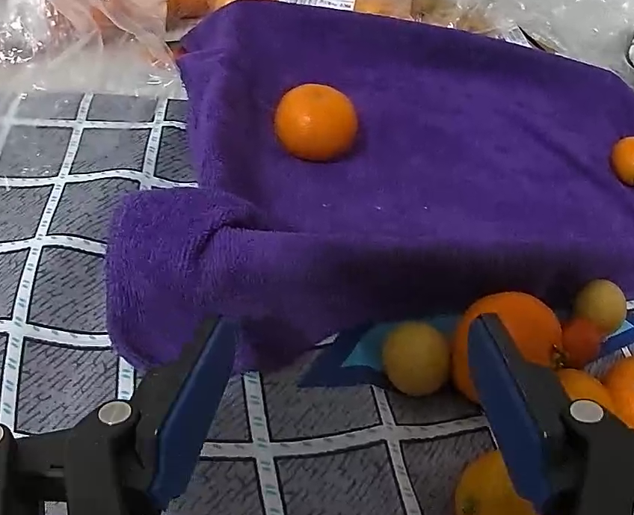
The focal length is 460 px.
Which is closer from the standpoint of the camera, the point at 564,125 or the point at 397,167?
the point at 397,167

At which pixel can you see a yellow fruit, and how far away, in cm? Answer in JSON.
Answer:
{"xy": [416, 358], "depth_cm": 14.9}

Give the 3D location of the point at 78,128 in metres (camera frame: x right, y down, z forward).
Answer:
(-0.123, -0.061, 0.206)

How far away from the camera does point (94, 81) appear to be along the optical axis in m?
0.23

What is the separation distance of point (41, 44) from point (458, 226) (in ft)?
0.82

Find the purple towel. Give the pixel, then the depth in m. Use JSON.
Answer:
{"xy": [435, 149], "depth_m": 0.246}

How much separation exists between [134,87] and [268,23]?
3.75 inches

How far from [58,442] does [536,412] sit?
0.278 ft

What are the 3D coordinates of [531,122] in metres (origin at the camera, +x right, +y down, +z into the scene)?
(0.149, -0.092, 0.287)

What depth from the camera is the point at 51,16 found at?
212mm

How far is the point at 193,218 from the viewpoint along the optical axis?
0.14 meters

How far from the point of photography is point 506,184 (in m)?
0.24

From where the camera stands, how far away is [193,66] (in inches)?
8.55

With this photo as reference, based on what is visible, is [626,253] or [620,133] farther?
[620,133]

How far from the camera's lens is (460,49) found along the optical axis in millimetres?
299

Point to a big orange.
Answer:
(517, 321)

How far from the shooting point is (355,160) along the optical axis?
0.23m

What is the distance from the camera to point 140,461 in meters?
0.07

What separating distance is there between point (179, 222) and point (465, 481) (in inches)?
4.53

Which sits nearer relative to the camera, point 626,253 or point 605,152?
point 626,253
